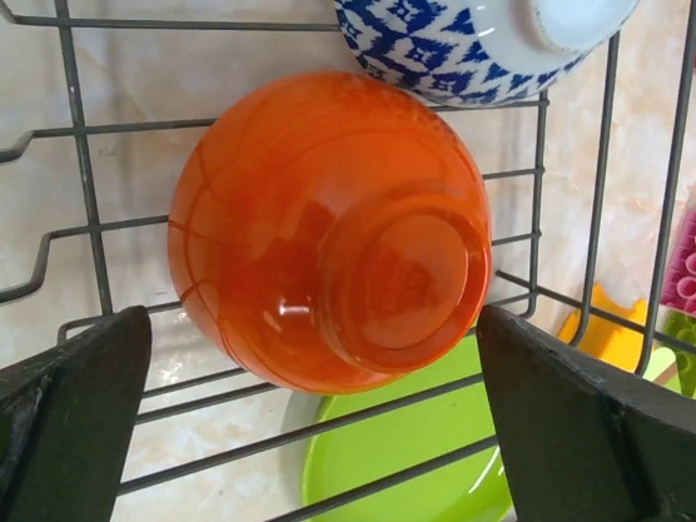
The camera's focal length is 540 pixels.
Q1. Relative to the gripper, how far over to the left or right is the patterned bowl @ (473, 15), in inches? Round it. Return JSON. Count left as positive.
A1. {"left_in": -2}

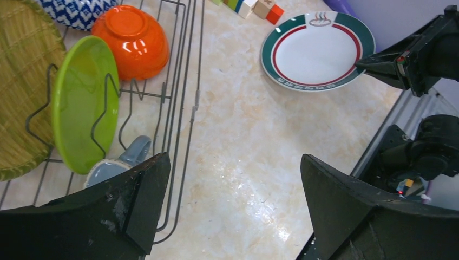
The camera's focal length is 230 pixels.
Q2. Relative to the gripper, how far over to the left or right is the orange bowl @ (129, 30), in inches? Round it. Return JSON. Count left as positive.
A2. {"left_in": 5}

